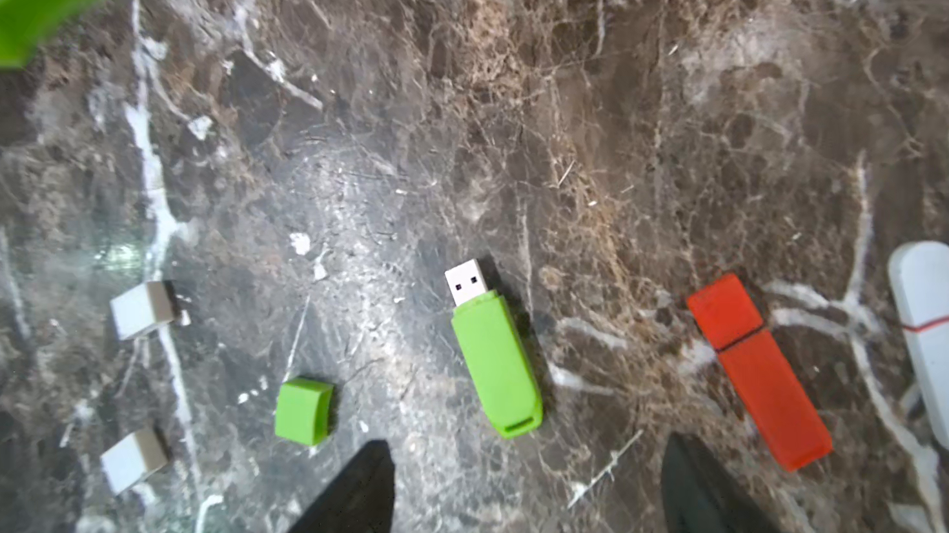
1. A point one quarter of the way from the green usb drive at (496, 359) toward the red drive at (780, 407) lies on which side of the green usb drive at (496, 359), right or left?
right
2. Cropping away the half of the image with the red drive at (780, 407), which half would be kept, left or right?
left
